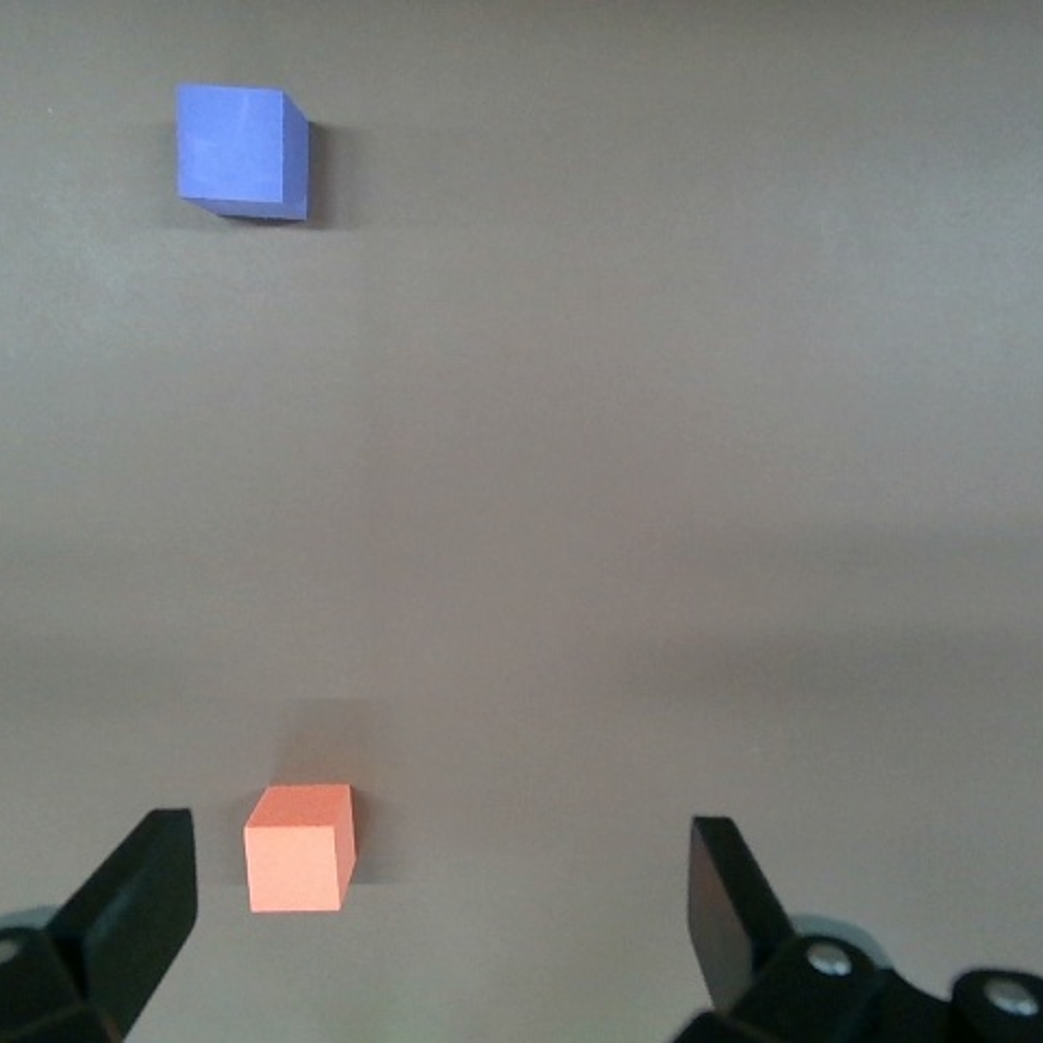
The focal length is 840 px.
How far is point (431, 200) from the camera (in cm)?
52.9
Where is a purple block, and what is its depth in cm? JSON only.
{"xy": [242, 151], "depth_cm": 46.8}
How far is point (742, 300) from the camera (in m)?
0.542
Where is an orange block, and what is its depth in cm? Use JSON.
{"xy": [298, 848], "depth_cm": 55.3}
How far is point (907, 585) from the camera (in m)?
0.578
